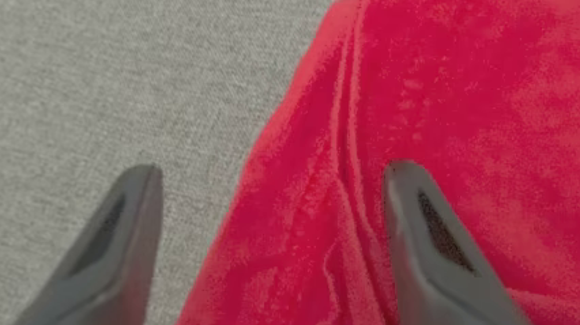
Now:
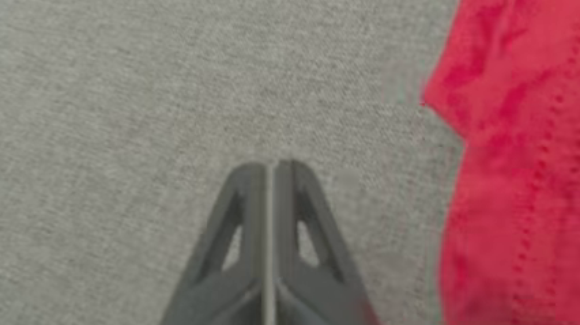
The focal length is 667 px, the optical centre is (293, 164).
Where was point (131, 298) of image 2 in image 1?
out of view
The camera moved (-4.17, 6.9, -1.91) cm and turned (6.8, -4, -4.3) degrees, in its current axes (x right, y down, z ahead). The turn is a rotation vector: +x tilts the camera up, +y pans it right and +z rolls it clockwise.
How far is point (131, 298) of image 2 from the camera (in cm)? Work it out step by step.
In image 1: out of view, so can't triangulate
Estimated depth ≈ 16.4 cm
